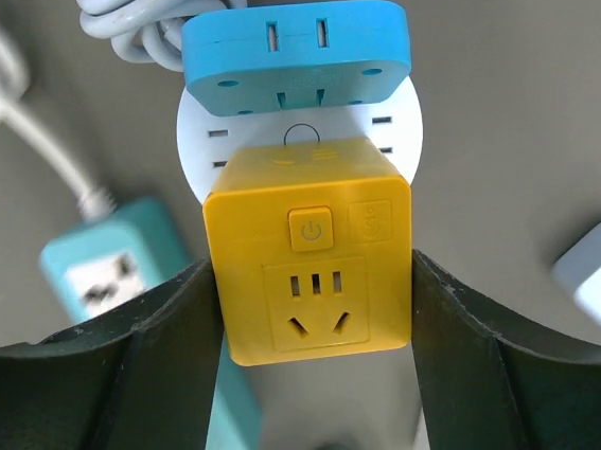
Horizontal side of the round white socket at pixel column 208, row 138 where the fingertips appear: right
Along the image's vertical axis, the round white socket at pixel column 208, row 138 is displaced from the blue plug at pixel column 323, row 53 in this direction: down.
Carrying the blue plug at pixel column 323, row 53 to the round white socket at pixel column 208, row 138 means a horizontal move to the left in the frame.
